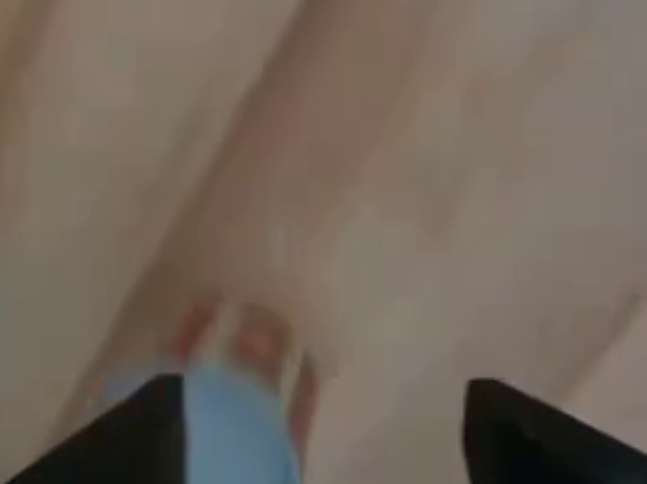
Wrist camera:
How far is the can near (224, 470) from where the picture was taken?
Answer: From the lens, the can near (224, 470) is about 21.1 centimeters away.
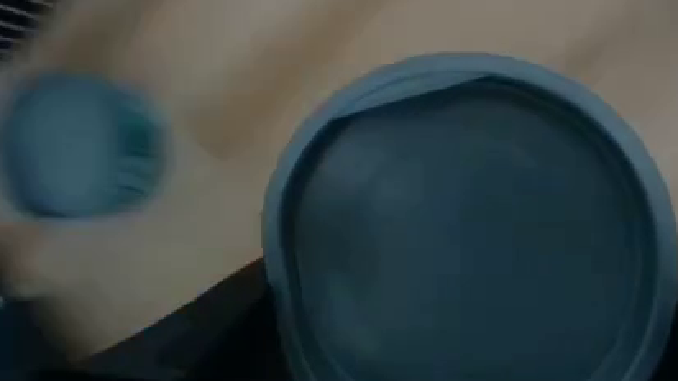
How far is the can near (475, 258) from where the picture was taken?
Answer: From the lens, the can near (475, 258) is about 8.6 centimeters away.
